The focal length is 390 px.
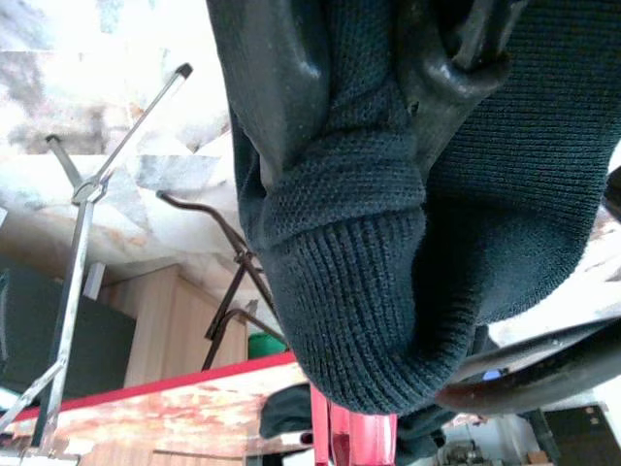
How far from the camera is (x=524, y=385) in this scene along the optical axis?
0.081 meters

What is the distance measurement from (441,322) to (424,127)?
0.032 meters

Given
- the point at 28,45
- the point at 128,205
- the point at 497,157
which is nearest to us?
the point at 497,157

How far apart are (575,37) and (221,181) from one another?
1115 millimetres

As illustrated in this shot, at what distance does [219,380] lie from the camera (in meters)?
0.600

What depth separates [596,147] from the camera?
0.286ft

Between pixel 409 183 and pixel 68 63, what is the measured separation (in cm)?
102.1

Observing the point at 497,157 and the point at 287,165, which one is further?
the point at 497,157

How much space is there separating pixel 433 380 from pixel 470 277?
23 mm

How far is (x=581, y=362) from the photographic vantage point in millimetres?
73

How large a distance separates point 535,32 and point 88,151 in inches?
45.10

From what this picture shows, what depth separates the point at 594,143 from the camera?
87 mm

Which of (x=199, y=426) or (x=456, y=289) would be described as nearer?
(x=456, y=289)

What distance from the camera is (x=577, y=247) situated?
0.092 m

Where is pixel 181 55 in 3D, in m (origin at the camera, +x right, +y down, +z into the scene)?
(-0.283, -0.415, 0.847)

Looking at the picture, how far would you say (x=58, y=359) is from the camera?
2.088ft

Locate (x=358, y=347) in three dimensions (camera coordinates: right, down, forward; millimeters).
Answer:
(8, 16, 58)

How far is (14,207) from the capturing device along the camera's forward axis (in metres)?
1.152

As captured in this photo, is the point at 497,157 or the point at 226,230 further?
the point at 226,230

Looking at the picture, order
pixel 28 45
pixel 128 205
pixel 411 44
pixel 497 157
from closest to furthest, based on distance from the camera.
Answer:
pixel 411 44, pixel 497 157, pixel 28 45, pixel 128 205

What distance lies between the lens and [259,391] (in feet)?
2.187

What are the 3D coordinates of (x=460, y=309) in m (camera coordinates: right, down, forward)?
(0.026, 0.012, 0.066)
